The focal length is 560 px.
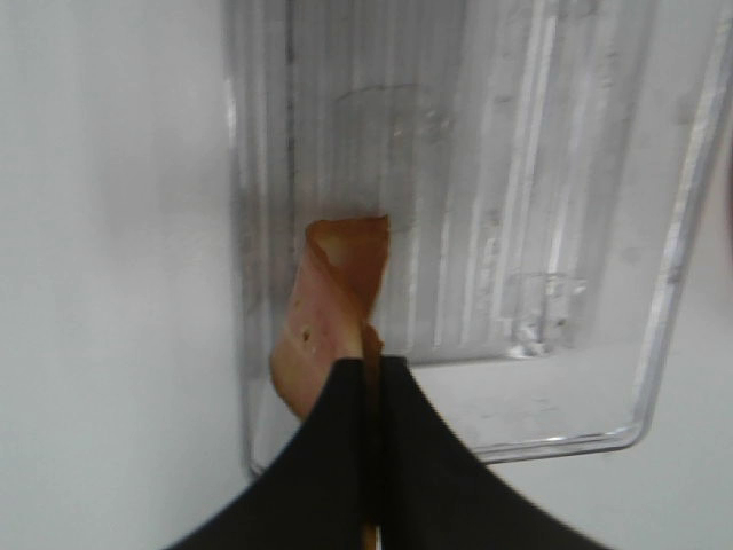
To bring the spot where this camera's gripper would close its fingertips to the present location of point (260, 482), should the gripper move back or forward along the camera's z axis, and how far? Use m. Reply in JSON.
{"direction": "back", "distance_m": 0.046}

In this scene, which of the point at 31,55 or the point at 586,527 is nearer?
the point at 31,55

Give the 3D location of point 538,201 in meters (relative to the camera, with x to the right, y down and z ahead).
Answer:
(0.065, -0.018, 0.211)

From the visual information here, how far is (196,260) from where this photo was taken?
0.647 ft

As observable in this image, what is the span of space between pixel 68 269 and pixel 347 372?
0.420 feet

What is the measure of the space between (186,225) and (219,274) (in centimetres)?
2.1

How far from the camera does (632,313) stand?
0.773 ft

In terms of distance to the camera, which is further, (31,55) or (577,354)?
(577,354)

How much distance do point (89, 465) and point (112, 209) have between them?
0.10 m

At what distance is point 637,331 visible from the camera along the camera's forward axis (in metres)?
0.24

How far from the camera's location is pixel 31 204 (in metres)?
0.18

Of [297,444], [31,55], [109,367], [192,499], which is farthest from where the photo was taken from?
[192,499]

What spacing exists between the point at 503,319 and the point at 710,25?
0.13 meters

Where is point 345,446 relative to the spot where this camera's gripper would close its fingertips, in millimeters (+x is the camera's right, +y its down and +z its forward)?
(-3, -3, -37)

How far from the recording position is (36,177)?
0.18 meters

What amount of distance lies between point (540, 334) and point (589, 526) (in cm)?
11.1

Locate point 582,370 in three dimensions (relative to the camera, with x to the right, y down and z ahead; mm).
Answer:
(92, 51, 241)

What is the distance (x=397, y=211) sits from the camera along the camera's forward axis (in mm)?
203

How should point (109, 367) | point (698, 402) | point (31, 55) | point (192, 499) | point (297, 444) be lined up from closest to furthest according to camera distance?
point (297, 444) → point (31, 55) → point (109, 367) → point (192, 499) → point (698, 402)

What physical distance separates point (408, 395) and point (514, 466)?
17.9cm

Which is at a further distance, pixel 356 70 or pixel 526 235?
pixel 526 235

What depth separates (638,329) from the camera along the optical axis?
23.9cm

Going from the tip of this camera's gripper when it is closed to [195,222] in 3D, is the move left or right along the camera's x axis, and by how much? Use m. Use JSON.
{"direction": "left", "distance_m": 0.058}

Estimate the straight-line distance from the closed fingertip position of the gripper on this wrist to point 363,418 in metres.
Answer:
0.02

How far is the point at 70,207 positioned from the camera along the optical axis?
0.18 m

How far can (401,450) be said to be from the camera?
8.2 centimetres

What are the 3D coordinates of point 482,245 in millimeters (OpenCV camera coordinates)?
(45, -2, 213)
